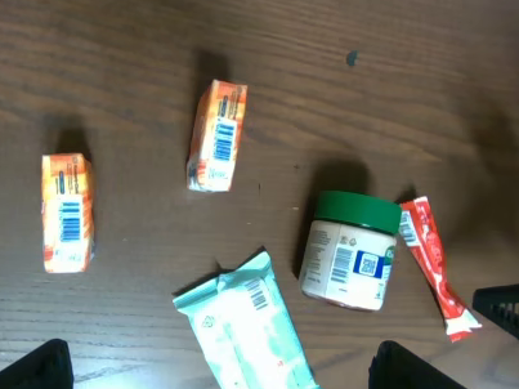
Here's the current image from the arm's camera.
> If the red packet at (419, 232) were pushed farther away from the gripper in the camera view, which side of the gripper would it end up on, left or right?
Right.
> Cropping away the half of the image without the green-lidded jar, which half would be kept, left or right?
Right.
